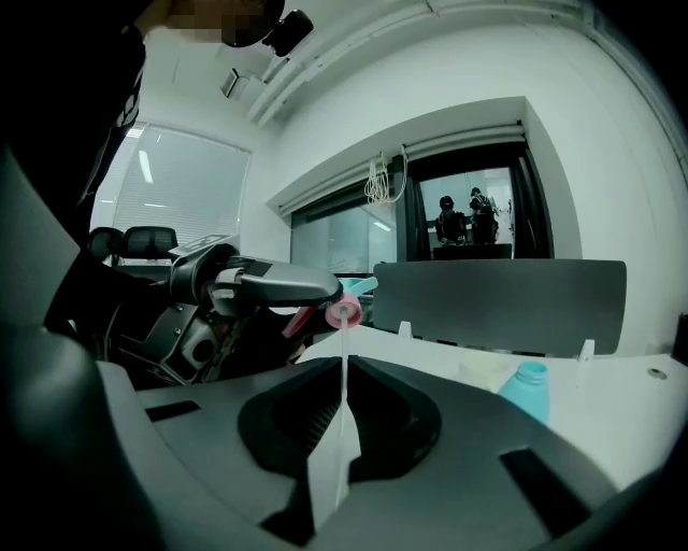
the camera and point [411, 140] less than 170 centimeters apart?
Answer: Yep.
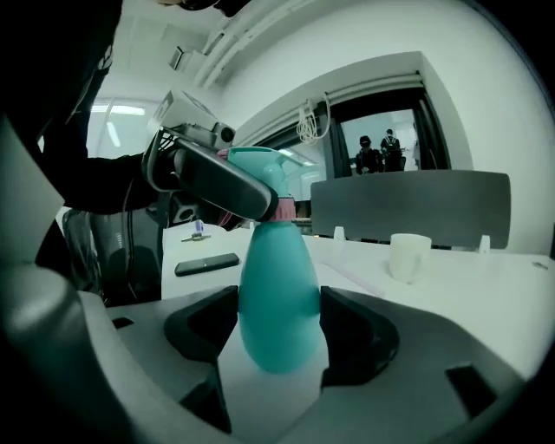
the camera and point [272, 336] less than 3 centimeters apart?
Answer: Nope.
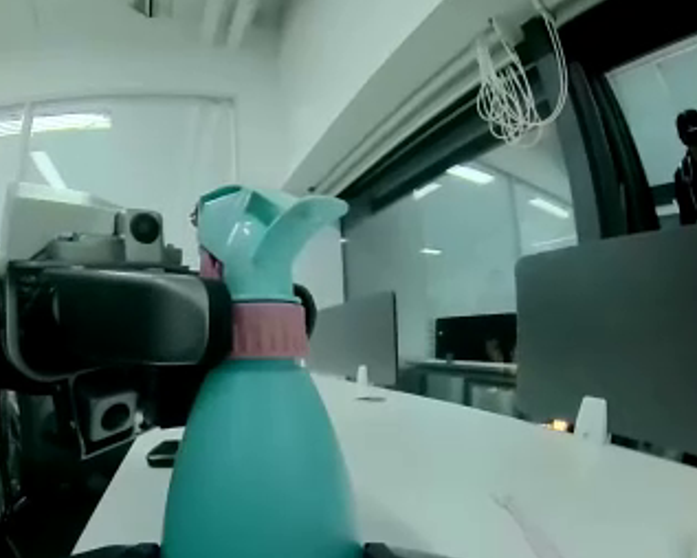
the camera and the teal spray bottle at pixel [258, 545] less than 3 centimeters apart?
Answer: Nope.
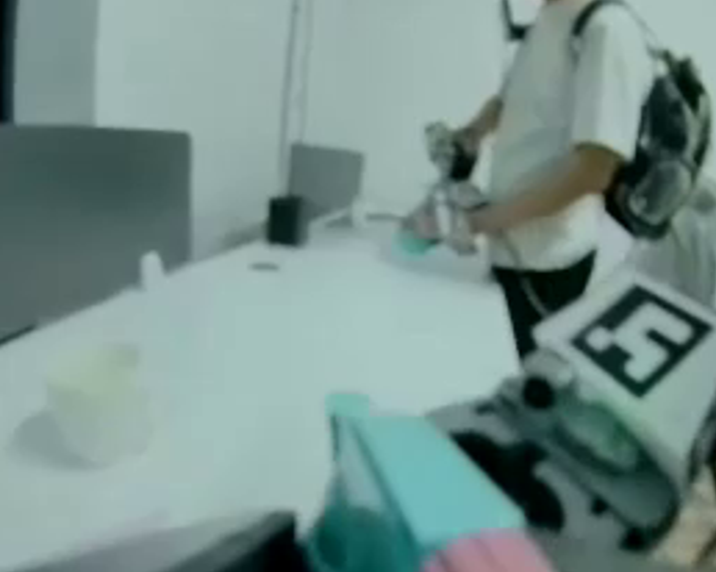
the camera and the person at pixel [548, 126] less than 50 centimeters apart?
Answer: Nope.
